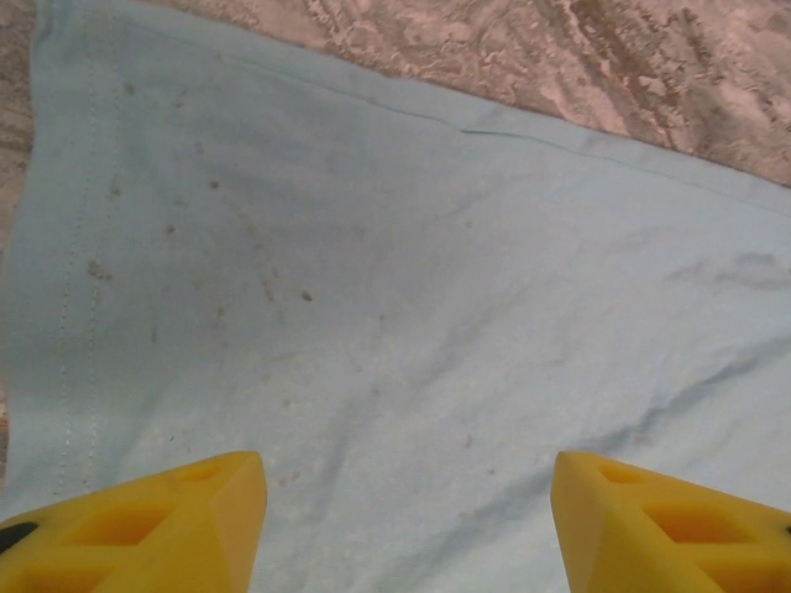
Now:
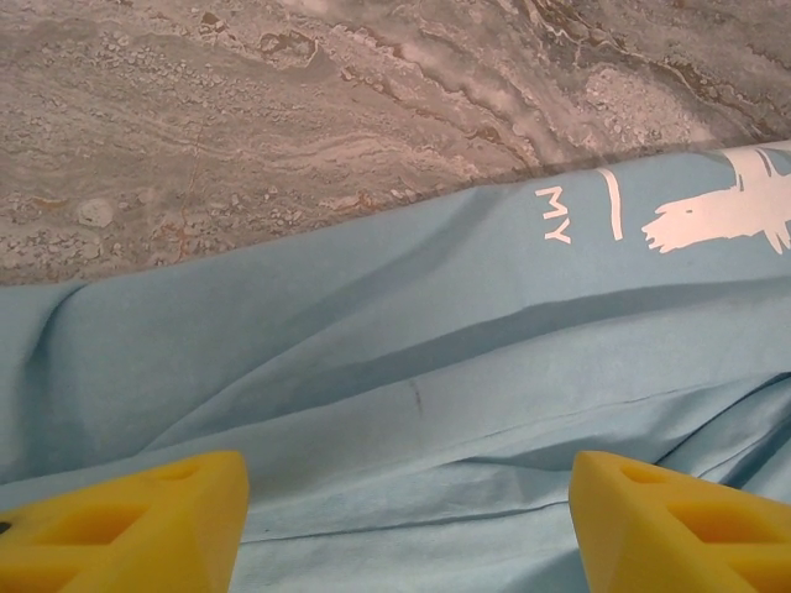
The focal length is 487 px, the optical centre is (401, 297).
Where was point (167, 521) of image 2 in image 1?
on the gripper
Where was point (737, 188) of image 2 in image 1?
out of view
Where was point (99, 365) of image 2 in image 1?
hidden
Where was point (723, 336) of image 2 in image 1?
hidden
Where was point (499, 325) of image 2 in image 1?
hidden
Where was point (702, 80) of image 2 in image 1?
out of view
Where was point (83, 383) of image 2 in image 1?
hidden
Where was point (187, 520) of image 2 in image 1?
on the gripper
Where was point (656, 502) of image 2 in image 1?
on the gripper
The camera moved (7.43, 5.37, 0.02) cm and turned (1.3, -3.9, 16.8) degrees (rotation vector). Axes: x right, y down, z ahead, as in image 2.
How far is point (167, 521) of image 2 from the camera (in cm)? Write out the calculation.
In image 1: it moves with the camera, so can't triangulate
Estimated depth ≈ 6.6 cm
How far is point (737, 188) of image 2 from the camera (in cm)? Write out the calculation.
In image 1: out of view, so can't triangulate
Estimated depth ≈ 21.8 cm
